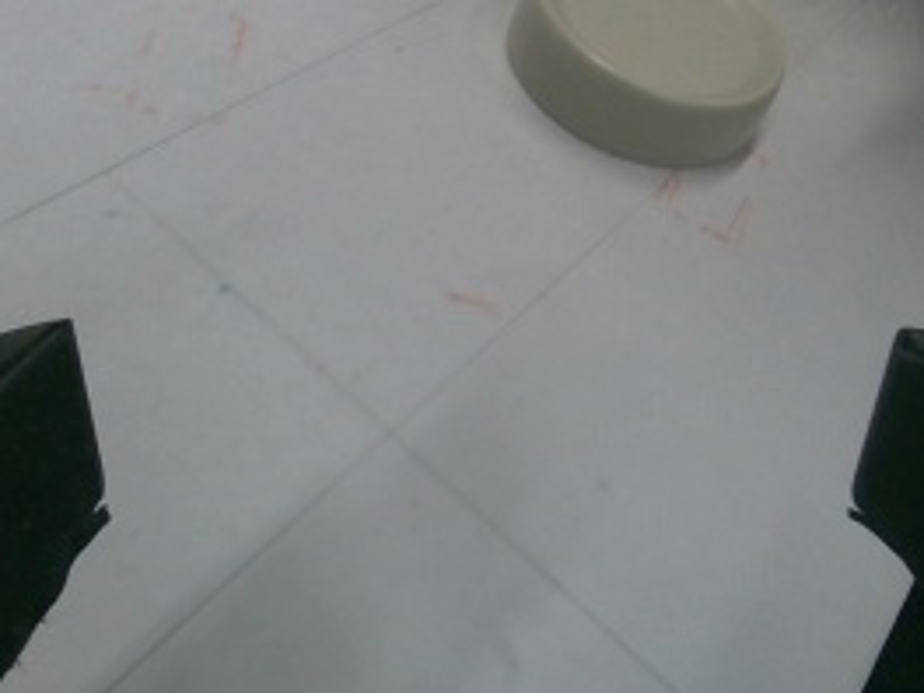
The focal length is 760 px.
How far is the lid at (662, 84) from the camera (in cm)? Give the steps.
True size ≈ 7.5 cm
Edges: (523, 84), (778, 84)
Size in the image = 778 − 523 = 255 px
Distance from the camera = focal length × true size ÷ size in the image = 760 × 7.5 ÷ 255 = 22.4 cm
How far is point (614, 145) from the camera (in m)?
0.22
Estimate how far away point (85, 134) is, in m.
0.18
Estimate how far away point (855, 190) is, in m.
0.24
